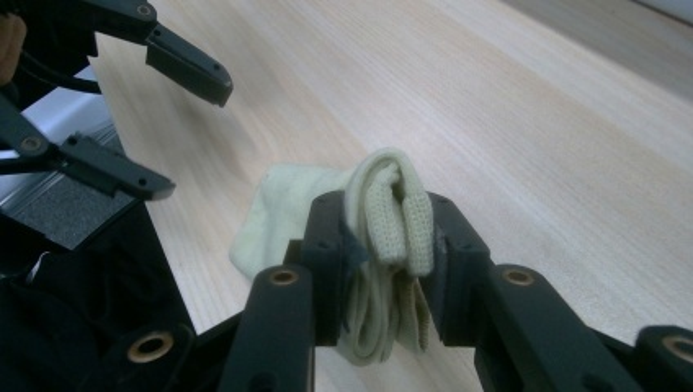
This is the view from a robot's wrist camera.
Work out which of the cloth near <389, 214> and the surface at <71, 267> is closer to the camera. the cloth near <389, 214>
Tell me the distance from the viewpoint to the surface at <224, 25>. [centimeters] 23.7 centimeters
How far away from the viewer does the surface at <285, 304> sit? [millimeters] 61 millimeters
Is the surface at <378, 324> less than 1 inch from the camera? nope
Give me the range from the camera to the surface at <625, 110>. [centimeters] 14.3 centimeters
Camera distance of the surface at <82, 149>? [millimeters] 137 millimeters
